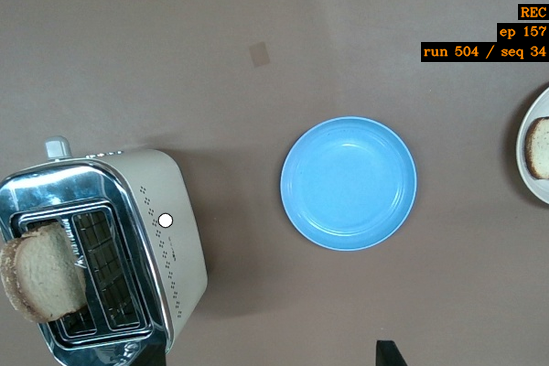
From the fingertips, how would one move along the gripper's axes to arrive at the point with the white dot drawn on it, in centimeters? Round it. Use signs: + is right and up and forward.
[-15, 3, 28]
